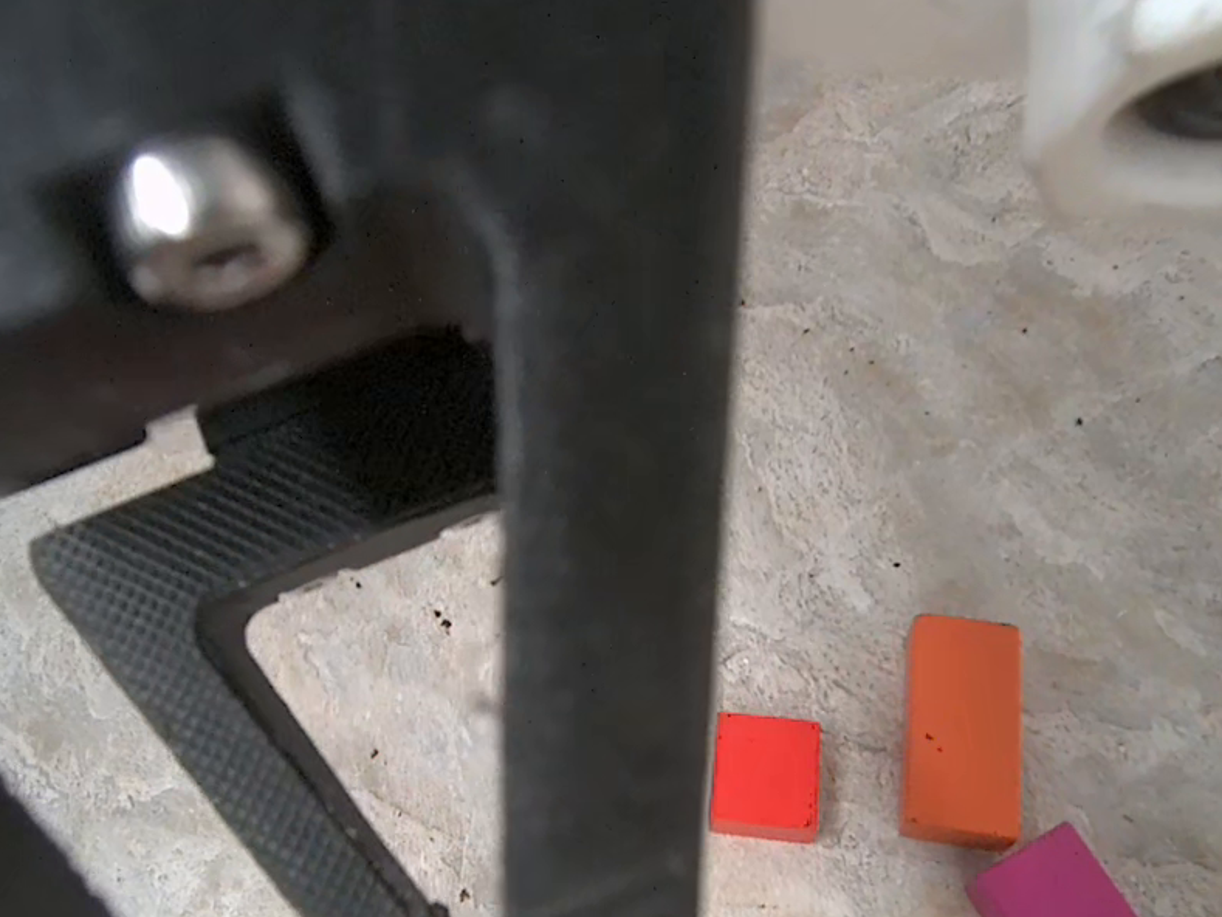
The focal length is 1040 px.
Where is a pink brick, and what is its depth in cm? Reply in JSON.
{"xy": [1046, 897], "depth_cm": 27.4}
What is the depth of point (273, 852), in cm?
10.7
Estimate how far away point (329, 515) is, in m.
0.108
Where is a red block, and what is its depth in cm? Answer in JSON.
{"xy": [767, 755], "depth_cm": 29.7}
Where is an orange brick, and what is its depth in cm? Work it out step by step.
Position in the image: (964, 659)
Opposite edges: (960, 845), (967, 621)
Span in pixels = sqrt((967 - 960)^2 + (845 - 621)^2) = 224 px
Physical span: about 6.1 cm
Depth = focal length * physical span / span in pixels = 1040 * 6.1 / 224 = 28.3 cm
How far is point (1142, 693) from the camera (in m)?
0.308
